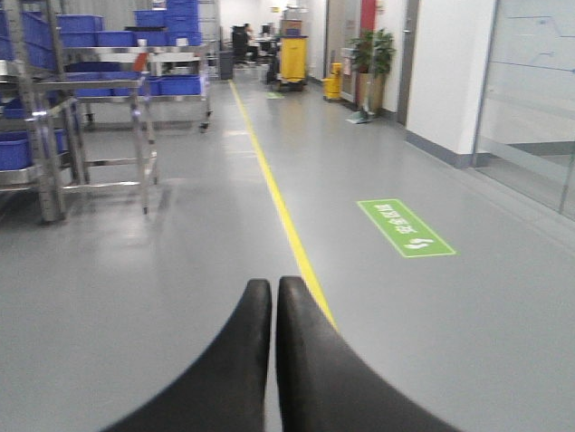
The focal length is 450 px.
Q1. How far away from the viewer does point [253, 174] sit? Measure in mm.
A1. The camera is 3392 millimeters from point [253, 174].

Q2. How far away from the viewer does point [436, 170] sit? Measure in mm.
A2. The camera is 3475 millimeters from point [436, 170].

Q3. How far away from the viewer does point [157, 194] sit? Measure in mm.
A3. The camera is 2984 millimeters from point [157, 194].

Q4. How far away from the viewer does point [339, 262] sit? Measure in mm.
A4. The camera is 2118 millimeters from point [339, 262].

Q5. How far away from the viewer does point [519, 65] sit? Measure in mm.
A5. The camera is 2924 millimeters from point [519, 65].

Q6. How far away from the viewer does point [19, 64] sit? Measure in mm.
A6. The camera is 2180 millimeters from point [19, 64].

